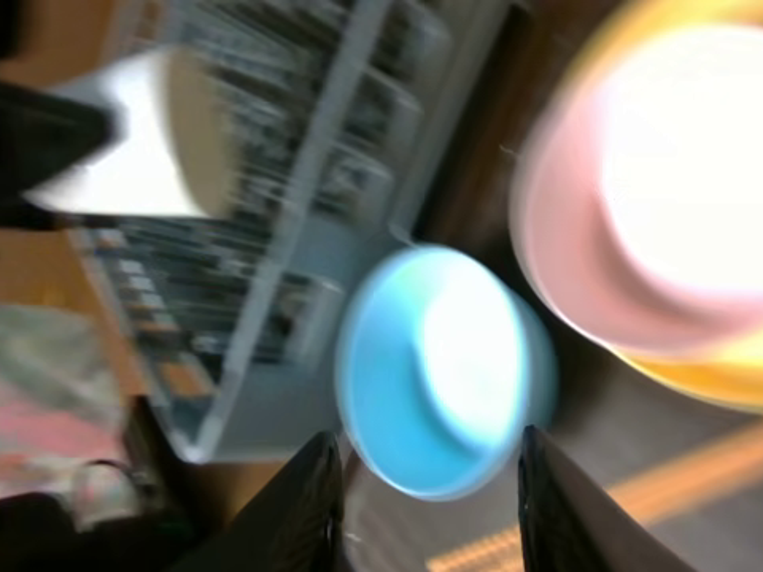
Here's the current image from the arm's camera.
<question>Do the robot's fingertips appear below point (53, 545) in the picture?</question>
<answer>No.</answer>
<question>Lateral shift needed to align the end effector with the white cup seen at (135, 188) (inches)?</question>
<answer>My estimate is 4.7 inches to the left.</answer>
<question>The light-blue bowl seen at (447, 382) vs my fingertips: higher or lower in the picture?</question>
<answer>The light-blue bowl seen at (447, 382) is higher in the picture.</answer>
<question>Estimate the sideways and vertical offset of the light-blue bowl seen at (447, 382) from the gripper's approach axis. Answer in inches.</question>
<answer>Move 0.6 inches to the right and 4.1 inches down.</answer>
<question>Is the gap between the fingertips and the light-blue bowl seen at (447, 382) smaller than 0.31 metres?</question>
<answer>yes</answer>
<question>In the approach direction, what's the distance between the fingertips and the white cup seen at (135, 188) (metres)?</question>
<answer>Estimated 0.138 metres.</answer>
